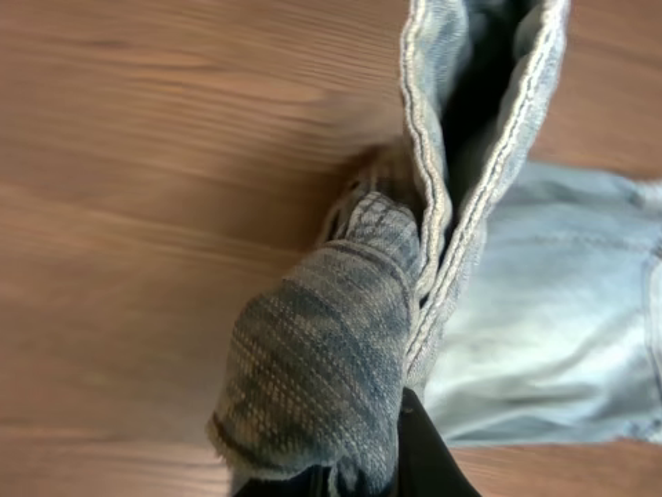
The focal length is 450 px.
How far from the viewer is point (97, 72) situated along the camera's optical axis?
334mm

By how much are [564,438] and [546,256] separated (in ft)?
0.485

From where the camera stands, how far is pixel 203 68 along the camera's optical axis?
33.6cm

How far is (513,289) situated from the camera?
1.140 feet

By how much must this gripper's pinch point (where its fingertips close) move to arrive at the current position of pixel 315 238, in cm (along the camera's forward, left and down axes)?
(24.7, 1.7, -4.2)

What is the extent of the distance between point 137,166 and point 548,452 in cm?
39.2

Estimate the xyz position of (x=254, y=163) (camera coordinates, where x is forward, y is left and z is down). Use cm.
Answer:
(33.9, 5.7, -6.3)

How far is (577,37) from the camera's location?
13.54 inches

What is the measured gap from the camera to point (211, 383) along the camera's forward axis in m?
0.342

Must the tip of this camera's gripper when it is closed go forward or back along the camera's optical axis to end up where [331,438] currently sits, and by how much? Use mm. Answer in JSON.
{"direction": "back", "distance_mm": 24}

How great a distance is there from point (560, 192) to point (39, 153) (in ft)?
1.293

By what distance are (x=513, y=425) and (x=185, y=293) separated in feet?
0.910

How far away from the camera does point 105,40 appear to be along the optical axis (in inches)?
13.11

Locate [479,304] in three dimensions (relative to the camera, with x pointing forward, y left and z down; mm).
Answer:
(346, -117, 44)

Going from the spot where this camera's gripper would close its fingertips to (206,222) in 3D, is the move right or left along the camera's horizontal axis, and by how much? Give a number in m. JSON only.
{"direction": "left", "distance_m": 0.097}

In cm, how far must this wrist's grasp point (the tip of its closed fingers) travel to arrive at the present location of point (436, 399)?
27.6

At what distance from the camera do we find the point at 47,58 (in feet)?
1.090

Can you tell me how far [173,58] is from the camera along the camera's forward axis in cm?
33.5

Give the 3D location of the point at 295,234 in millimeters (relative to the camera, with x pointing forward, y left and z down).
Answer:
(341, 26, -11)

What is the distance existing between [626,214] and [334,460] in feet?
1.214

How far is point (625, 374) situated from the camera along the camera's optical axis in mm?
347

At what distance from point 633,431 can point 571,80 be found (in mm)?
285
